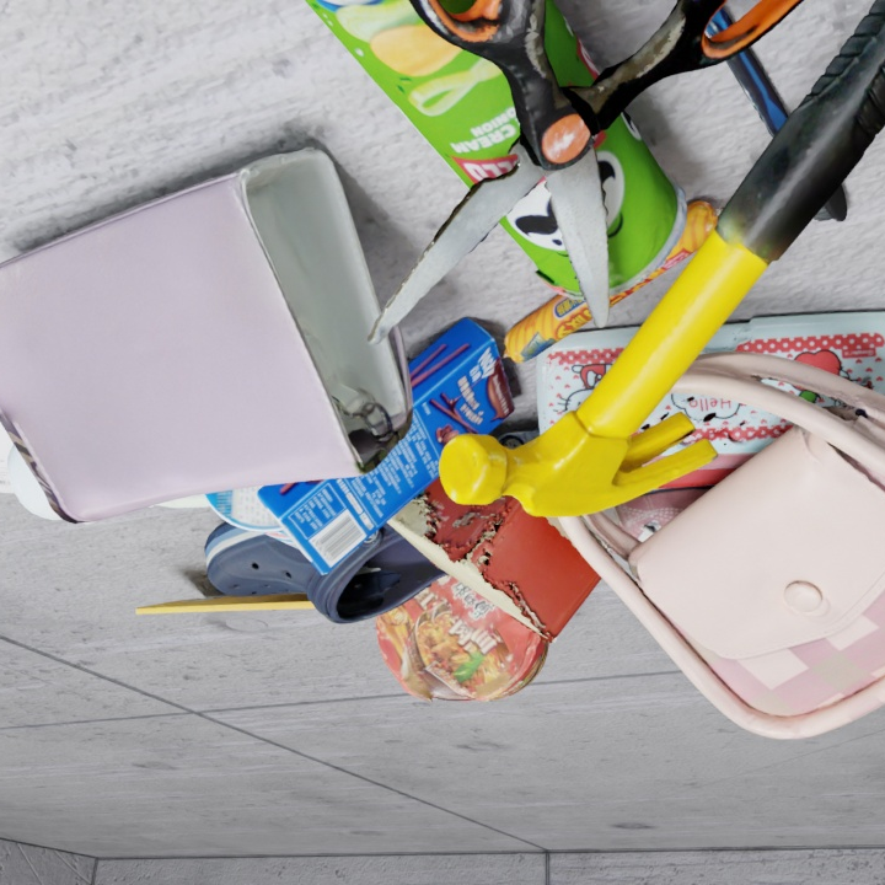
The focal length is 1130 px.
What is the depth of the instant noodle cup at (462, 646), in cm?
94.0
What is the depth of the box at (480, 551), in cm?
70.4
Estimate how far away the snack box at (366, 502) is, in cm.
65.4
